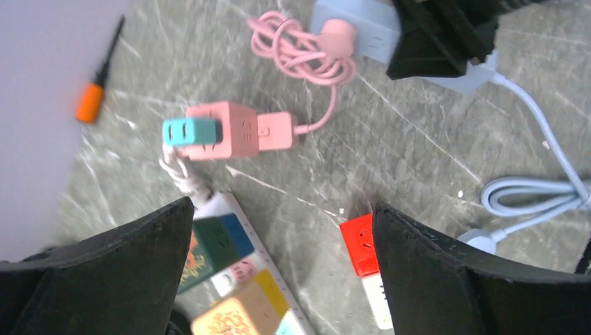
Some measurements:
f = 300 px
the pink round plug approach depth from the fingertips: 0.18 m
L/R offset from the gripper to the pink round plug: right: 0.04 m
